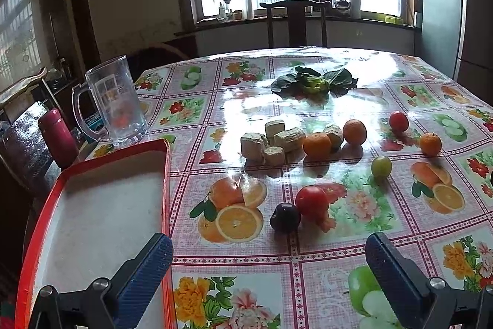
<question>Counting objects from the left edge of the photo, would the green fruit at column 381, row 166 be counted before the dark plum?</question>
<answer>No.</answer>
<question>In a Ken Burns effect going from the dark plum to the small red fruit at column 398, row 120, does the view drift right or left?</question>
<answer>Right.</answer>
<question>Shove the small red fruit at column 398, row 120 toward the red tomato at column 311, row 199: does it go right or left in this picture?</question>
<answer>Left.</answer>
